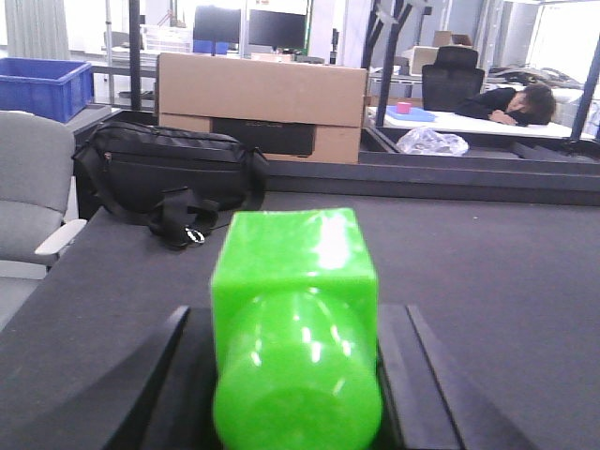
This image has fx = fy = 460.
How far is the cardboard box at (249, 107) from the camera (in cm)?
97.9
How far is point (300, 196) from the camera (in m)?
1.026
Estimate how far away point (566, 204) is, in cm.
110.0
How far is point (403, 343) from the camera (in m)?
0.091
